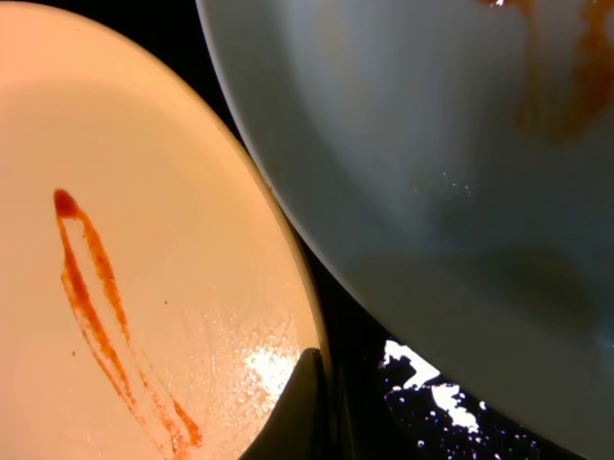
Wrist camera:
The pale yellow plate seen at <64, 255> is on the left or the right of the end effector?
Left.
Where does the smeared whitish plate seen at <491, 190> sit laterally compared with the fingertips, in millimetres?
Right: 32 mm.
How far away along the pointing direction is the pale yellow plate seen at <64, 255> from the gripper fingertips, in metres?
0.044 m.
